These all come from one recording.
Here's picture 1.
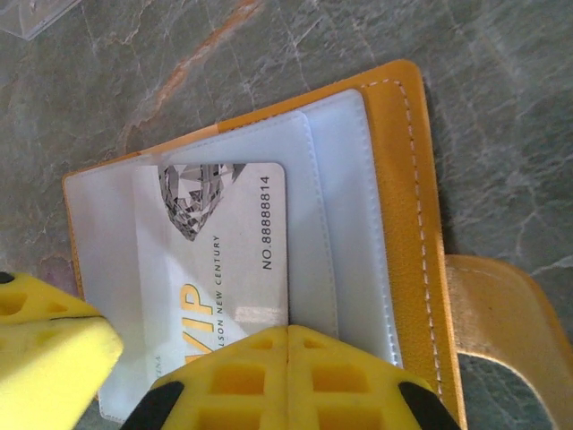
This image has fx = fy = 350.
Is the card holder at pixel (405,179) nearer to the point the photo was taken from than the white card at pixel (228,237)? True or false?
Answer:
True.
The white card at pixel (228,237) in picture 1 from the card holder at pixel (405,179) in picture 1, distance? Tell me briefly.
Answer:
2.0 in
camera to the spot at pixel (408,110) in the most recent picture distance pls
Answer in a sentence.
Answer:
Its depth is about 2.9 in.
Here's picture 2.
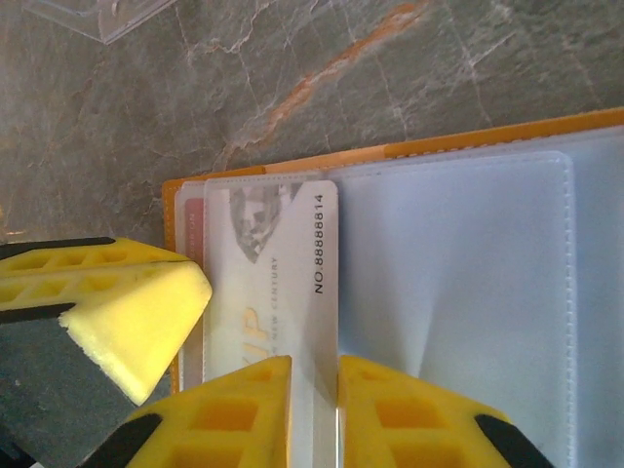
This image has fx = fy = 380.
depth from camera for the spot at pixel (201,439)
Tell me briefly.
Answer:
Around 2.3 in.
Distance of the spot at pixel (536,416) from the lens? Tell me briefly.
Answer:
2.9 in.
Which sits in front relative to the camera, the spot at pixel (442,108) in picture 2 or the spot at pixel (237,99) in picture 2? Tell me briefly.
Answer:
The spot at pixel (442,108) in picture 2, it seems.
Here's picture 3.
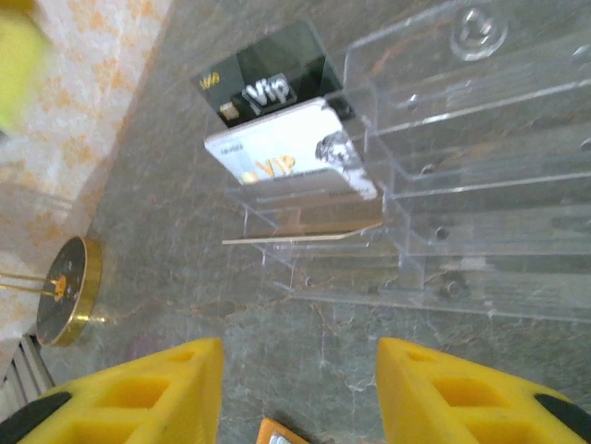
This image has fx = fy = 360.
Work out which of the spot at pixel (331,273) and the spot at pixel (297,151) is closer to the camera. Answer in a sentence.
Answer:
The spot at pixel (297,151) is closest.
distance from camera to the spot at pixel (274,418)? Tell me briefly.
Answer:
About 9.5 in.
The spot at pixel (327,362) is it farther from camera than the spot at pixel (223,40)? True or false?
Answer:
False.
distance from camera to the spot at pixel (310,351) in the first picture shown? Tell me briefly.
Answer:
3.0 in.
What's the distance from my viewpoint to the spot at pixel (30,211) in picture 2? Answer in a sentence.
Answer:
That's 10.7 in.
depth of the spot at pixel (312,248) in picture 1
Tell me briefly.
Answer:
3.5 in, roughly.
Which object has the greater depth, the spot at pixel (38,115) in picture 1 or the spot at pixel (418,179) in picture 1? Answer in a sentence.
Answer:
The spot at pixel (38,115) in picture 1, it's more distant.
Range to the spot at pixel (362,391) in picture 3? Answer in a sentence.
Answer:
It's 8.3 in away.
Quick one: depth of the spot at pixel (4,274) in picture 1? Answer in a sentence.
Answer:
The camera is 4.3 in from the spot at pixel (4,274) in picture 1.
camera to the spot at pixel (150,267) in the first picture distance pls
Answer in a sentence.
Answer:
I'd say 4.8 in.
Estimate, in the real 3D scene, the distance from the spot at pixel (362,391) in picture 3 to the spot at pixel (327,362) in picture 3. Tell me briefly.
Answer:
Around 1.1 in, point to point.
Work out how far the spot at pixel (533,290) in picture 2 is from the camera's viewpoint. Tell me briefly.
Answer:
Close to 2.8 in.
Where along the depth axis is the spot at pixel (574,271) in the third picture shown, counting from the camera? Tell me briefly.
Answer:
Around 6.4 in.
